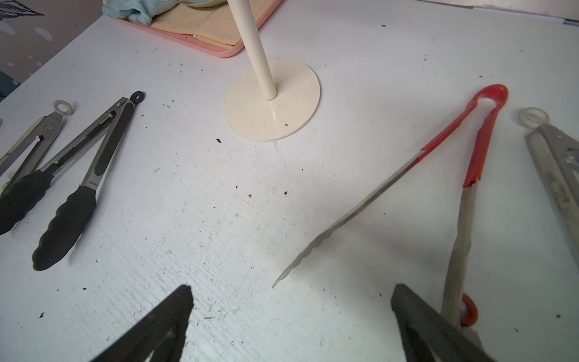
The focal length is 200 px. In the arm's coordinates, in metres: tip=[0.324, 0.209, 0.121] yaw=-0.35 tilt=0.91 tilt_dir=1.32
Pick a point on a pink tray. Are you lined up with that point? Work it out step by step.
Pink tray: pixel (188, 40)
Going straight down, the gripper lands at: (306, 288)
Offset right in the image: about -0.205 m
Offset up in the image: about 0.372 m
Image right, in the arm's axes = (cos(yaw), sin(yaw)) = (cos(-0.35), sin(-0.35)) = (0.939, -0.343)
Image up, in the arm's axes = (-sin(yaw), cos(yaw)) = (0.343, 0.939)
Move = offset right * image right + offset up * image up = -0.205 * (0.939, -0.343) + 0.372 * (0.343, 0.939) = (-0.065, 0.420) m
Target = tip + move = (0.324, 0.209) + (-0.065, 0.420) = (0.259, 0.629) m
Distance to move = sqrt((-0.065)^2 + 0.420^2) = 0.425 m
Lined up (within 0.02 m)? 0.425 >= 0.02, so no
